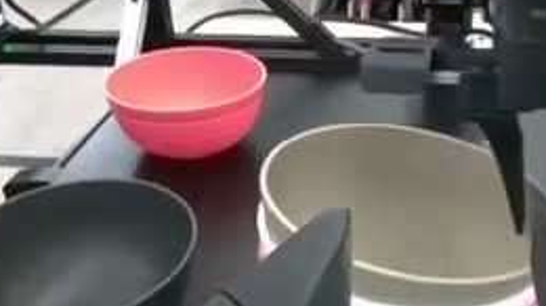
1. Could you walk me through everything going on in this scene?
A pinkish-red bowl, a dark bowl and a beige-lined bowl sit on a black table. The dark fingers of a gripper reach in from the edges, with one over the beige-lined bowl. Metal framing and a pale floor are visible in the background.
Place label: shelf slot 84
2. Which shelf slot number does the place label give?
The label gives shelf slot 84.
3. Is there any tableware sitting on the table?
Yes, there are bowls sitting on the dark tabletop.
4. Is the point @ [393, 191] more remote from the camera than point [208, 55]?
No.
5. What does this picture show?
It shows a robot gripper's dark fingers close to several bowls on a black table.
